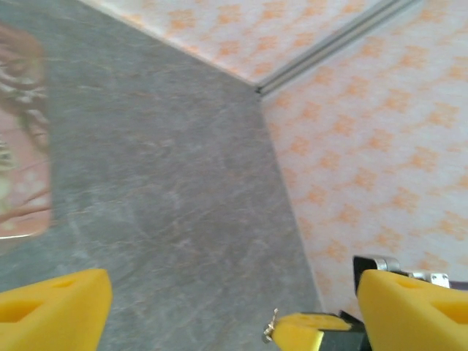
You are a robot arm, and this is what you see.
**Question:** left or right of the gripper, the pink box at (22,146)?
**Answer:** left

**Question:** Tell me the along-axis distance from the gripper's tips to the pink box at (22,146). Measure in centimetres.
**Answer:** 12.8 cm

